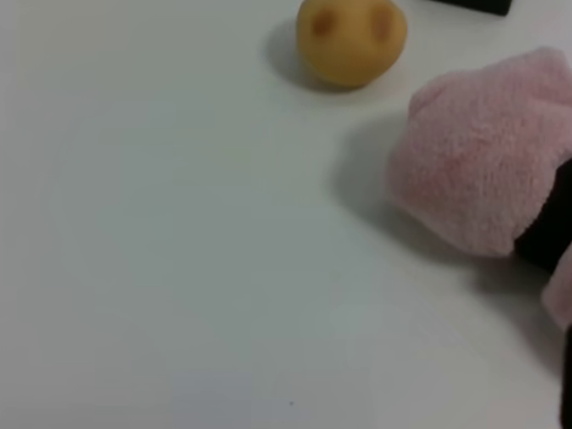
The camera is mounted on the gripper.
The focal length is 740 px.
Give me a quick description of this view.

A wrist-camera view of a pale surface with a rounded yellow object with brownish patches at the top and a fuzzy pink plush-like item at the right, near black gripper parts.

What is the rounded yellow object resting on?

The pale, whitish surface

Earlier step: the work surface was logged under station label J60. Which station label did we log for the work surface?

The work surface was logged under station label J60.

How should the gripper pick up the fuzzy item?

Gentle squeeze, it looks soft

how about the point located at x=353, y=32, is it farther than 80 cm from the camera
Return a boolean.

False

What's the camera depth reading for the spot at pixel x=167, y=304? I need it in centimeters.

It's about 39.5 cm away.

